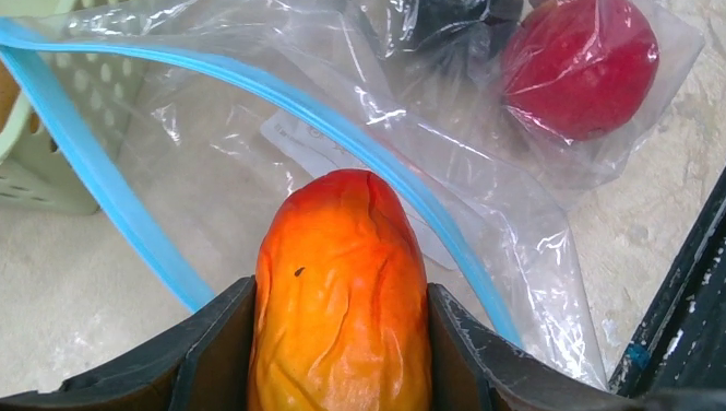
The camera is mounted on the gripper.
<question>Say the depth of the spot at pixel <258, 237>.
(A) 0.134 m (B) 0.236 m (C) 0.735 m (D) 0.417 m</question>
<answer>B</answer>
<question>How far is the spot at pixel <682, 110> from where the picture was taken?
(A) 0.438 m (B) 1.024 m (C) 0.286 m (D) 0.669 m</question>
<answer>C</answer>
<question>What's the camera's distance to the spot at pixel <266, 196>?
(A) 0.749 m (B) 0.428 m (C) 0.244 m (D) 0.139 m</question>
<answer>C</answer>
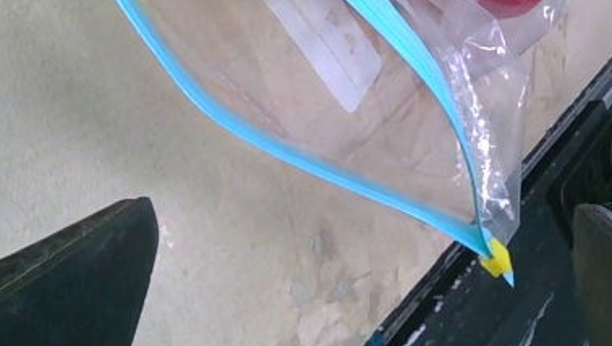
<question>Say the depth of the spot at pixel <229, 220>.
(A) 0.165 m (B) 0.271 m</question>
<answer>B</answer>
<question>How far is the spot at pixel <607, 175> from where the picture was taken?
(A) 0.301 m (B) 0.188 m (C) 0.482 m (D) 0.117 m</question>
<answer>C</answer>
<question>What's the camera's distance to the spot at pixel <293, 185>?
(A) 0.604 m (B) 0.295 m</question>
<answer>B</answer>
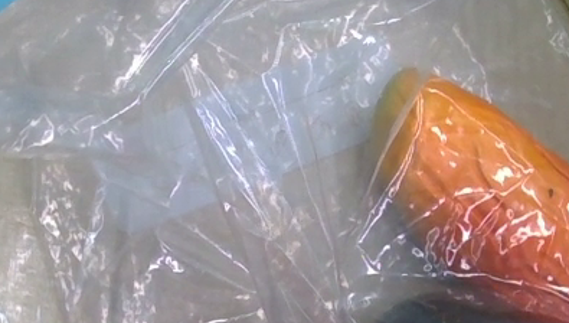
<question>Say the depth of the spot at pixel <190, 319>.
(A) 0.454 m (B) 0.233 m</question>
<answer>B</answer>
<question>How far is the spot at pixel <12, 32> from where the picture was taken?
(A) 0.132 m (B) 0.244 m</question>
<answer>B</answer>
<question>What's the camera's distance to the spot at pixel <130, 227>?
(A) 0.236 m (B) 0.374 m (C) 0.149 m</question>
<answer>A</answer>
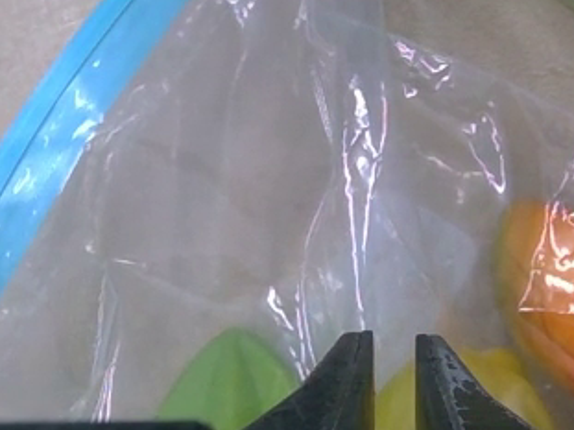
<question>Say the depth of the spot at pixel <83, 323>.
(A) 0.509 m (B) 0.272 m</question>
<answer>B</answer>
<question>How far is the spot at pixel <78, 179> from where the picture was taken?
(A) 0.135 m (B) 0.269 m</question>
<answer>B</answer>
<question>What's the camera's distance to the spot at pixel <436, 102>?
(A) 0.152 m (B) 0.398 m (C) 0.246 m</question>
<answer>C</answer>
